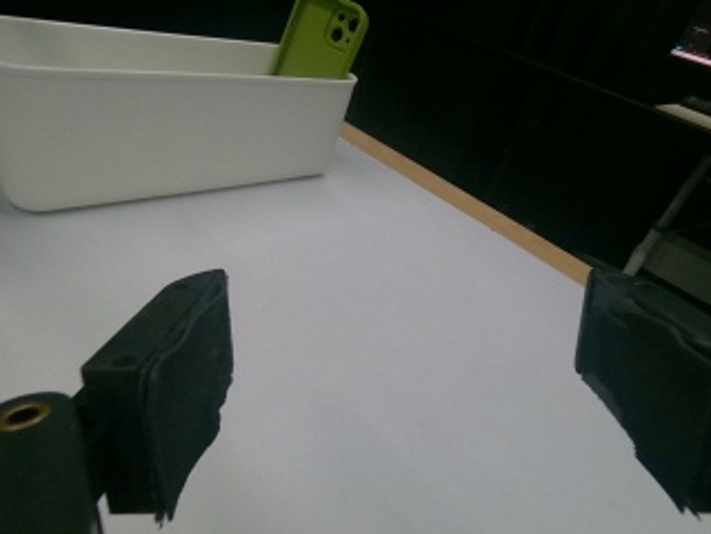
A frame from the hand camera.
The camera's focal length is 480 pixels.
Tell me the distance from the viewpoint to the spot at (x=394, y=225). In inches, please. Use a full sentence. The spot at (x=394, y=225) lies at roughly 16.7 inches from the camera.
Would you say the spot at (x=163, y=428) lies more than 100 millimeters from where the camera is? Nope.
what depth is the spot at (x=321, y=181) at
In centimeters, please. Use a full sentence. The spot at (x=321, y=181) sits 45.9 centimeters from the camera.
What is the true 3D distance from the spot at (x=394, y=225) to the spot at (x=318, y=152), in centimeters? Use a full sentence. A string stretched from the spot at (x=394, y=225) to the spot at (x=318, y=152) would measure 9.6 centimeters.
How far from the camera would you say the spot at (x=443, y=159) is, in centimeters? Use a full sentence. From where the picture was taken, the spot at (x=443, y=159) is about 164.6 centimeters away.
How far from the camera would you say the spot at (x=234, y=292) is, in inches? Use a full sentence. The spot at (x=234, y=292) appears at a camera distance of 11.6 inches.
